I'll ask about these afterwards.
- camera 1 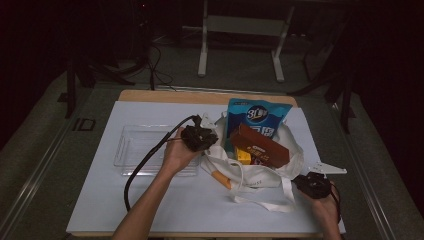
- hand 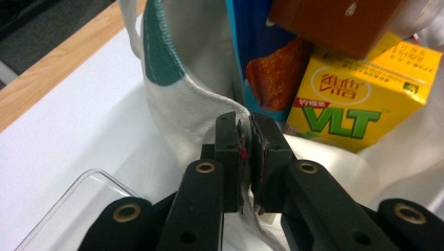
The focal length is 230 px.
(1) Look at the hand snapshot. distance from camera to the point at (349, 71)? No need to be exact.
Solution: About 127 millimeters from the camera.
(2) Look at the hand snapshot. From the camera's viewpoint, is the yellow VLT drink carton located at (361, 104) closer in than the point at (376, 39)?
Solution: no
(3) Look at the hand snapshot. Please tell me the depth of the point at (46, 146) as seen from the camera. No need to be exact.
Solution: That's 241 millimeters.
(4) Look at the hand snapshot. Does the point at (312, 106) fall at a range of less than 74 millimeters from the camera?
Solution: no
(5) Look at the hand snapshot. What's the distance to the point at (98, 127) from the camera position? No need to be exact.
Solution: Looks like 248 millimeters.
